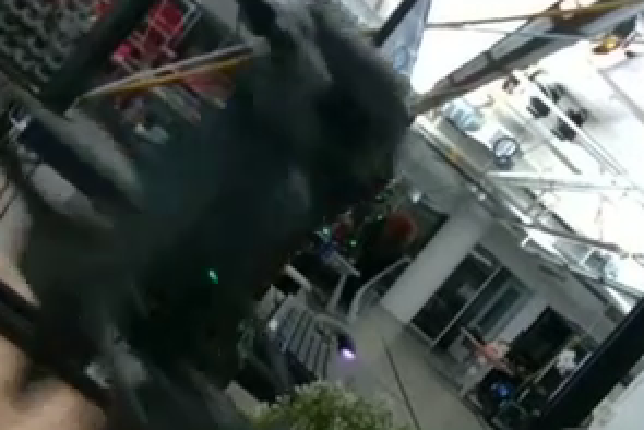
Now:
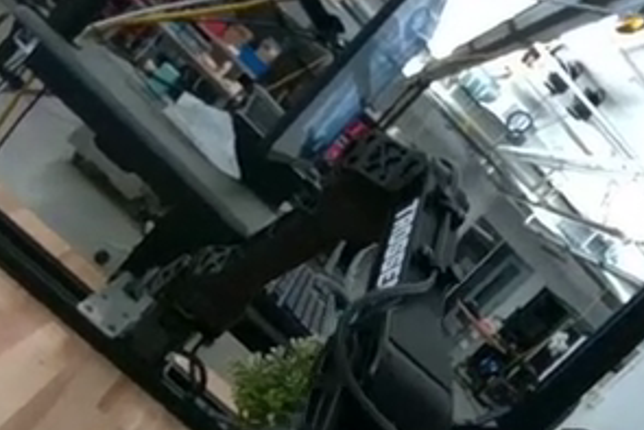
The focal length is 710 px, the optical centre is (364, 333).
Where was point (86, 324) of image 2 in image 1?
[94, 386]
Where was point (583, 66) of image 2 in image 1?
[564, 88]
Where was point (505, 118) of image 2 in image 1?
[491, 145]
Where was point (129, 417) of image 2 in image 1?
out of view
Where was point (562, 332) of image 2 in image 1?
[568, 351]
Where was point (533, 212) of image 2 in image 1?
[529, 234]
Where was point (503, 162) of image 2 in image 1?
[494, 188]
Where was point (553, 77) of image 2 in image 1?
[534, 101]
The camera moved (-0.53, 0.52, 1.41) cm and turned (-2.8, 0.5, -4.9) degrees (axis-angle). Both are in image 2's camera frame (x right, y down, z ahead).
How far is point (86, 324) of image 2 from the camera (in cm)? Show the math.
In image 1: (94, 386)
Lens distortion: small
Corrected for the turn = (94, 386) rotated by (2.8, -0.5, 4.9) degrees = (85, 328)
Parallax in y = 328 − 324 = 4 px, too small to triangulate
Depth by eye ≈ 74.4 cm
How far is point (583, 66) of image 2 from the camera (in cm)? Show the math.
In image 1: (564, 88)
Lens distortion: small
Corrected for the turn = (564, 88) rotated by (2.8, -0.5, 4.9) degrees = (583, 67)
Parallax in y = 67 − 66 = 1 px, too small to triangulate
Depth by eye ≈ 485.0 cm
